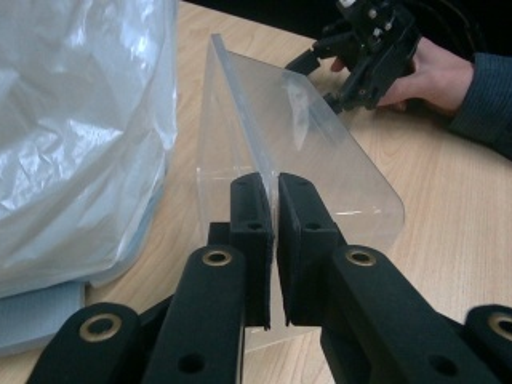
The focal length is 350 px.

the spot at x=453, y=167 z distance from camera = 34.3 cm
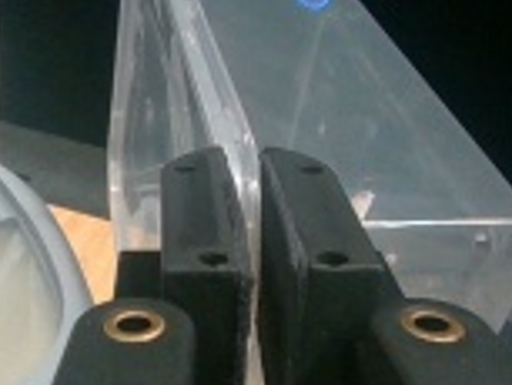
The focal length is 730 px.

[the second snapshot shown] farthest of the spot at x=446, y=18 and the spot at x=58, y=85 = the spot at x=58, y=85
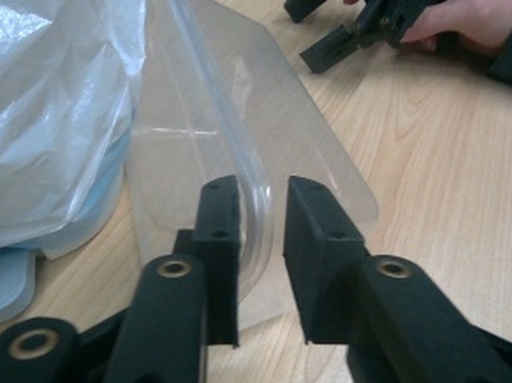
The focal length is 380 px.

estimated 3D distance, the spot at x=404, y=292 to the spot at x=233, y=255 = 3.2 cm
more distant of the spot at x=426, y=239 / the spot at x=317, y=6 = the spot at x=317, y=6
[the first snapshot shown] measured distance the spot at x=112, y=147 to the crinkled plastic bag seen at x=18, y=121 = 3.1 cm
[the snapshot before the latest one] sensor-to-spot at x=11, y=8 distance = 138.4 cm
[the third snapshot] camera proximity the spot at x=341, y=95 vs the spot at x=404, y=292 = the spot at x=404, y=292
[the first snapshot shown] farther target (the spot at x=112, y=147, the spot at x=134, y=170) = the spot at x=134, y=170
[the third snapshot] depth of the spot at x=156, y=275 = 7.0 cm
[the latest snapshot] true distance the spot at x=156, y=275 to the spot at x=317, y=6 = 36.1 cm
